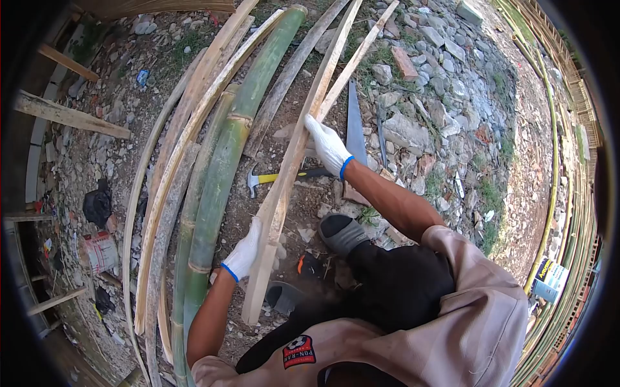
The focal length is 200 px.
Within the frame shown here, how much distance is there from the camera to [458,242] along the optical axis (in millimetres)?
223

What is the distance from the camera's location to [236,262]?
1.232ft

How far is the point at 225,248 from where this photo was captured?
1.799ft

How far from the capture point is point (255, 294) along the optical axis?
370 mm

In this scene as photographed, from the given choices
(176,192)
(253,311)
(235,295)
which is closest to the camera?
(253,311)

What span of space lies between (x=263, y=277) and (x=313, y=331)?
16.2 cm

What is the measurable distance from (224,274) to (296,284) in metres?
0.290

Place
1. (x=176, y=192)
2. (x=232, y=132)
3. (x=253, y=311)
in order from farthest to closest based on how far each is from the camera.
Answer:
(x=176, y=192) > (x=232, y=132) > (x=253, y=311)

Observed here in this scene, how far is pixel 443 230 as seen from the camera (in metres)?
0.260

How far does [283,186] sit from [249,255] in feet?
0.535

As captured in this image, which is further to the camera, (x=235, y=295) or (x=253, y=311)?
(x=235, y=295)

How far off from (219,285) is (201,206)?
208 mm

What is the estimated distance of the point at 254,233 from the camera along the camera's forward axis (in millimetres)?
407

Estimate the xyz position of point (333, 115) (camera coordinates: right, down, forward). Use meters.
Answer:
(0.082, -0.231, 0.577)

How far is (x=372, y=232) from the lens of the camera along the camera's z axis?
23.12 inches

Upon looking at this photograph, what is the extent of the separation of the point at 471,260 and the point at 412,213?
0.169m

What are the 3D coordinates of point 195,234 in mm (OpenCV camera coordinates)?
(-293, 115, 453)

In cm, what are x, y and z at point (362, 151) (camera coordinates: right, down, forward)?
(16.4, -11.8, 57.1)

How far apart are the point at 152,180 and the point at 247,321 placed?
51.6 centimetres

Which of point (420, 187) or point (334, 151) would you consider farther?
point (420, 187)

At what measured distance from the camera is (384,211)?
38.2cm

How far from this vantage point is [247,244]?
0.394m
